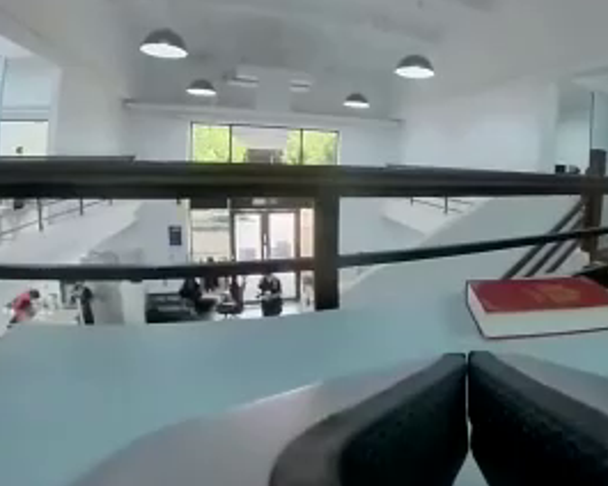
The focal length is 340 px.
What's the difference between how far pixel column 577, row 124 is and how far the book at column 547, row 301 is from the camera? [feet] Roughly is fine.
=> 12 ft behind.
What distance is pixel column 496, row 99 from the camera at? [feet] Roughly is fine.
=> 14 ft, roughly.
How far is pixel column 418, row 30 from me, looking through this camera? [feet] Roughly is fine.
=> About 16 ft.
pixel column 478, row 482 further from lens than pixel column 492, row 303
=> No.
